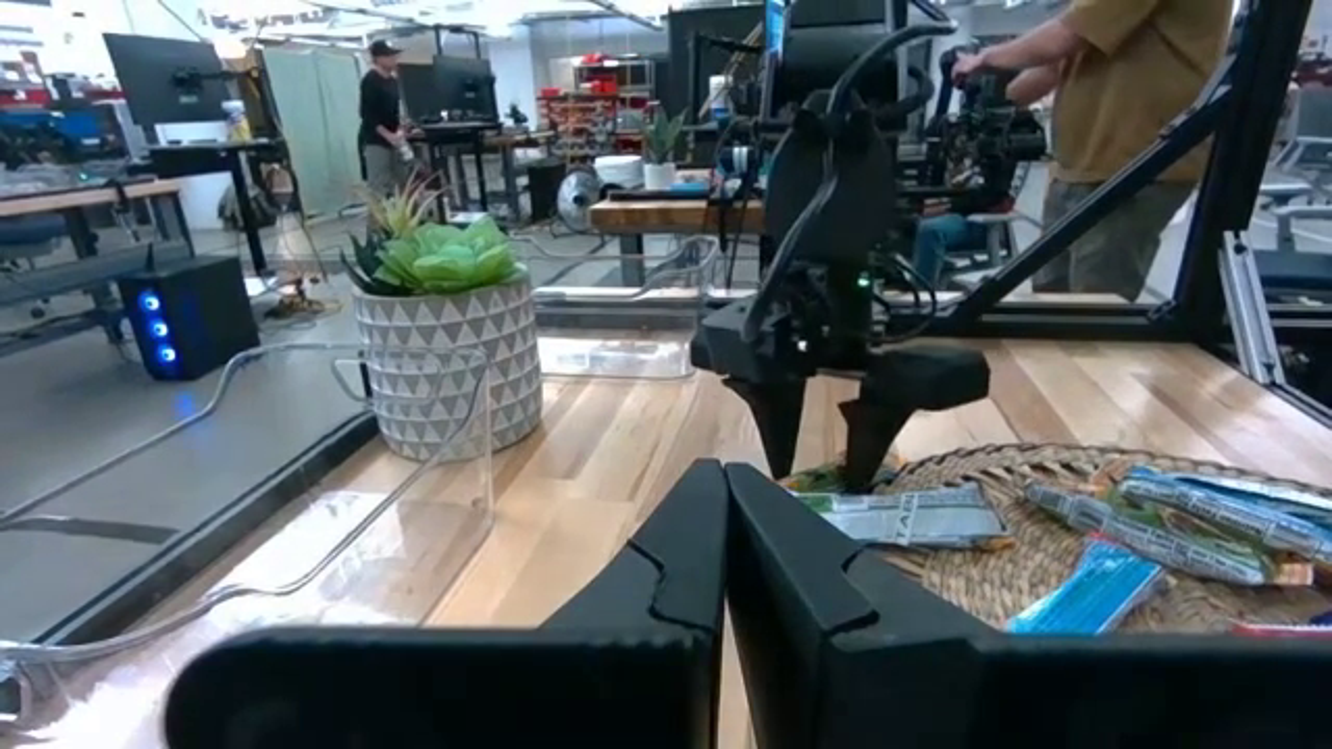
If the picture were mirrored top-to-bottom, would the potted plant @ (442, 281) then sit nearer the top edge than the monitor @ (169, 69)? yes
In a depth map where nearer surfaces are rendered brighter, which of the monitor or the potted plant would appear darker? the monitor
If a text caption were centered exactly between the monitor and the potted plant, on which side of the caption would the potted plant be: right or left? right
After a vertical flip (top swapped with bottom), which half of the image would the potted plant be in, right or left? left
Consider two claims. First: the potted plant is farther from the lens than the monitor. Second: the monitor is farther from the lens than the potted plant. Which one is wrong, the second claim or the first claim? the first claim
